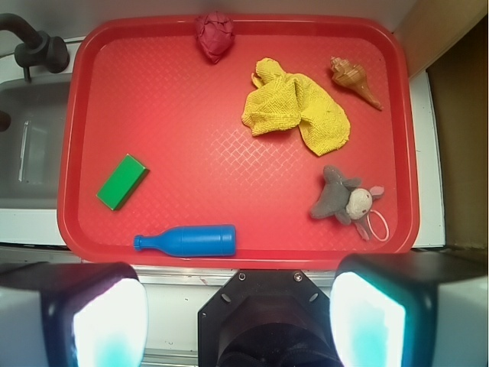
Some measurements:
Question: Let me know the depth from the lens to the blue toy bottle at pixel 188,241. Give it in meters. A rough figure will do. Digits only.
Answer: 0.27

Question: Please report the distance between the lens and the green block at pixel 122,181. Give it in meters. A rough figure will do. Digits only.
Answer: 0.29

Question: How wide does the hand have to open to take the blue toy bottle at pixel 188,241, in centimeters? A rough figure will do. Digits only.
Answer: 3

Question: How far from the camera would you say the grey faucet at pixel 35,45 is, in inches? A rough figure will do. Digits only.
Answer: 12

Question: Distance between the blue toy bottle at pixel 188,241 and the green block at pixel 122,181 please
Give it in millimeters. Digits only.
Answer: 106

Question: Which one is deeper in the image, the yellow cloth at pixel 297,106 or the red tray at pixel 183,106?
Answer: red tray

